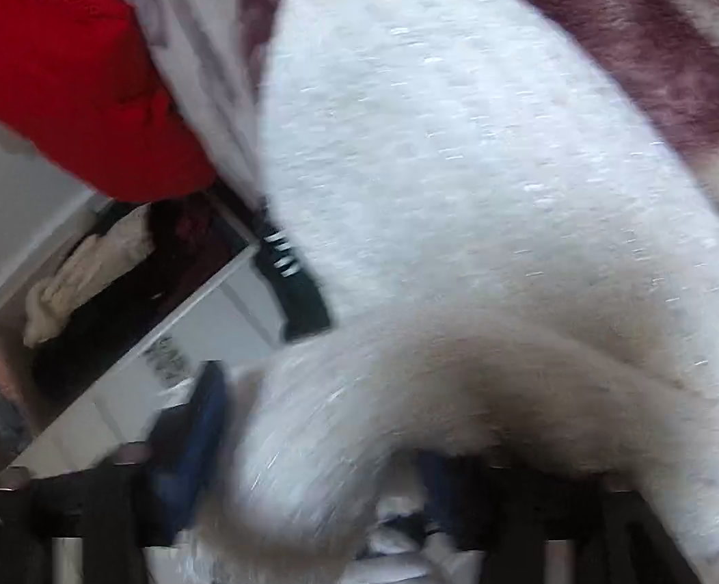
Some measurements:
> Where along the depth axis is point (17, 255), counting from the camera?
Approximately 127 cm.
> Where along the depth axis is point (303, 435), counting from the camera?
Approximately 9 cm.
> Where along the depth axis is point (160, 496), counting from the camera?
Approximately 7 cm.
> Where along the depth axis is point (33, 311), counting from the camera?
Approximately 130 cm.
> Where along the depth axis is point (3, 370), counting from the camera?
Approximately 122 cm.
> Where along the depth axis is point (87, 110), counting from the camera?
Approximately 52 cm.
